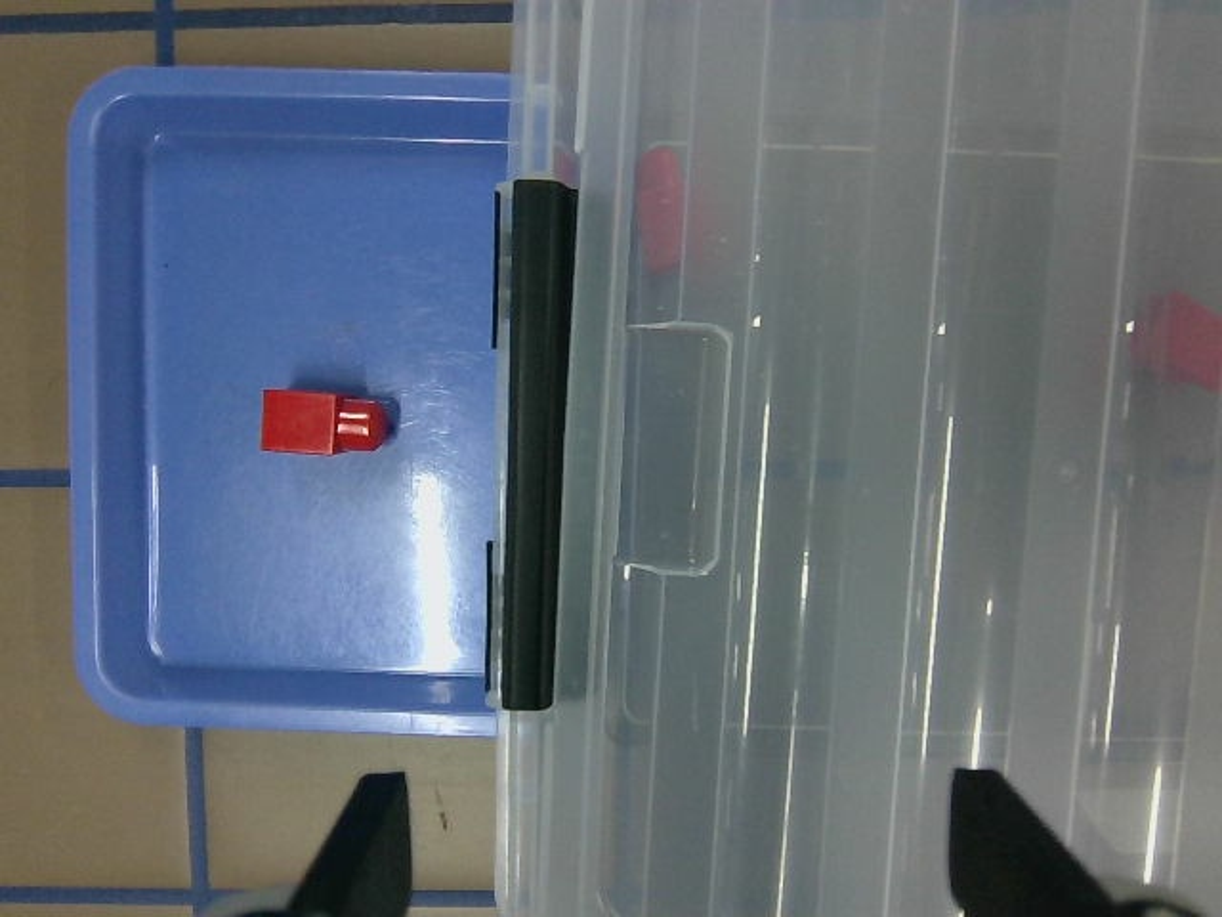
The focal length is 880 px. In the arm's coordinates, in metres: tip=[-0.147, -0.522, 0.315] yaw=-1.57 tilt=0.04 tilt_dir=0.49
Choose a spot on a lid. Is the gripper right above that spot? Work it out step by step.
Lid: pixel (281, 228)
Spot straight below the gripper: (651, 531)
Gap right in the picture ~ -0.193 m
Gap up in the picture ~ 0.160 m
Picture right, in the arm's axes = (cos(yaw), sin(yaw)) = (cos(-1.57), sin(-1.57)) = (0.001, -1.000)
Picture up, in the arm's axes = (-sin(yaw), cos(yaw)) = (1.000, 0.001)
Move = gap right * picture right + gap up * picture up = -0.193 * (0.001, -1.000) + 0.160 * (1.000, 0.001) = (0.160, 0.193) m
Goal = tip + move = (-0.147, -0.522) + (0.160, 0.193) = (0.013, -0.329) m
Length of the move = sqrt(0.160**2 + 0.193**2) = 0.251 m
Lined up (within 0.02 m)? 0.251 >= 0.02, so no
